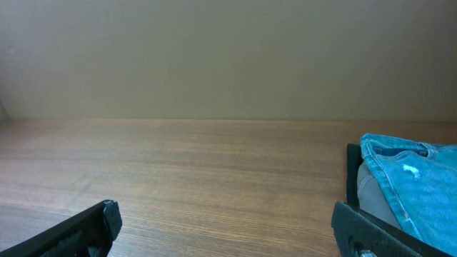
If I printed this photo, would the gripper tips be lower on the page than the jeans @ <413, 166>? Yes.
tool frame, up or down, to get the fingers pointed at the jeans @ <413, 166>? Down.
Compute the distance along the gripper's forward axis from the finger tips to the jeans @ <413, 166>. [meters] 0.21 metres.
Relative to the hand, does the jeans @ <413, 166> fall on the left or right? Right.
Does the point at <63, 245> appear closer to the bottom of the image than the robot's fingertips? Yes.
